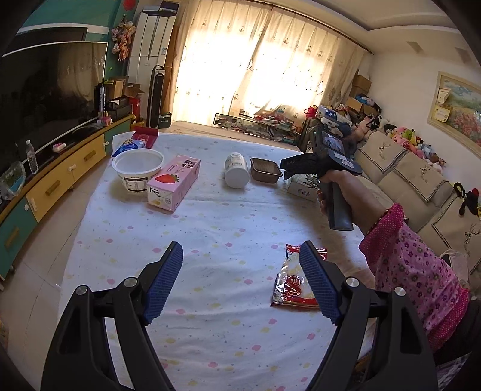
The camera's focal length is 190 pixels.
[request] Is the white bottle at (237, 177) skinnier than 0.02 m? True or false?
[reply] false
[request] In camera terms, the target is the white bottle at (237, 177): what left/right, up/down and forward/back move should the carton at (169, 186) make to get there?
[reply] 0.101 m to the right, then 0.023 m up, then 0.093 m forward
